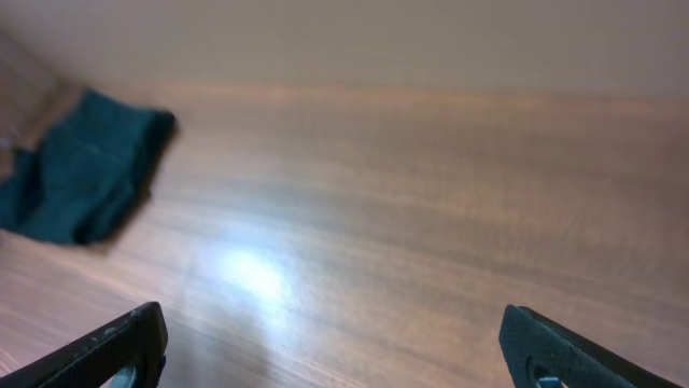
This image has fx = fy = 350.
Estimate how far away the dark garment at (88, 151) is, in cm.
59.3
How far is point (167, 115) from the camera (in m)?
0.594
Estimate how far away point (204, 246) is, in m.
0.460
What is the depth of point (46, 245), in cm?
55.4
